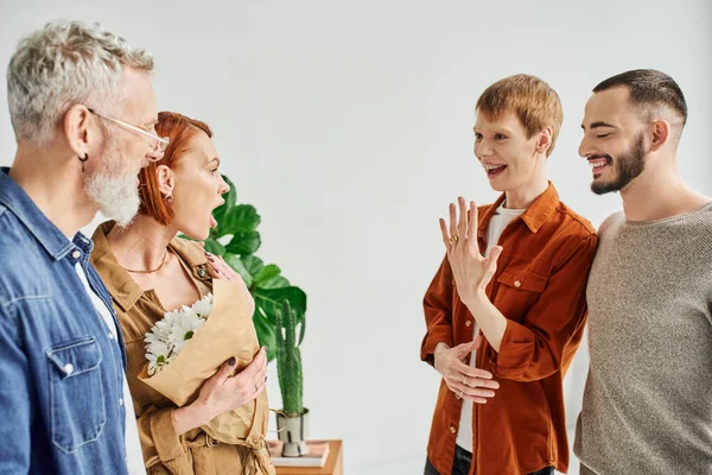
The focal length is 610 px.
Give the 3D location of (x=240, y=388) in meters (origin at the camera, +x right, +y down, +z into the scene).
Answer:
(-0.28, 0.36, 1.47)

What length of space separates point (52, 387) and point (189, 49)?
2.79m

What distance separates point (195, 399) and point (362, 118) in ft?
7.66

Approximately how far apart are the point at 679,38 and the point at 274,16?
2254 mm

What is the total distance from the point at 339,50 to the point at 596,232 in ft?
6.98

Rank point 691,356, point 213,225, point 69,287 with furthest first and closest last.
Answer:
1. point 213,225
2. point 691,356
3. point 69,287

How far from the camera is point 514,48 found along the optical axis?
345cm

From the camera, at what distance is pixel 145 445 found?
1.39 meters

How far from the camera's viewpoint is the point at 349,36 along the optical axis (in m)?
3.42

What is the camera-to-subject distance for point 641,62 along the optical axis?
3.45 meters

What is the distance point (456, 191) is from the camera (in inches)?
139

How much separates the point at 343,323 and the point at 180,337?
7.42 ft

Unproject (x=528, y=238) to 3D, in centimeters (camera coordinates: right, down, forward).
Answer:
(49, 0, 173)

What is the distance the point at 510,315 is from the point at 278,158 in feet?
6.92

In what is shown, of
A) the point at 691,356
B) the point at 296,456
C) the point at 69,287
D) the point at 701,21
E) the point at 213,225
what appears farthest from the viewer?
the point at 701,21

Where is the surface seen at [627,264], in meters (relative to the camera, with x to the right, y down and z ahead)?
(0.67, 0.07, 1.50)

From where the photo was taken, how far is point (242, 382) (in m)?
1.48

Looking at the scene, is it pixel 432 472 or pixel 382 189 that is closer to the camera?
pixel 432 472

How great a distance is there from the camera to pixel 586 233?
169 cm

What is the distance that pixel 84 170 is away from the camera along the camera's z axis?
1.10 metres

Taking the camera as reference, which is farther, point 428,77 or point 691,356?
point 428,77

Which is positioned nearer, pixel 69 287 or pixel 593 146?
pixel 69 287

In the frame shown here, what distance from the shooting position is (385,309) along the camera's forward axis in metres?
3.57
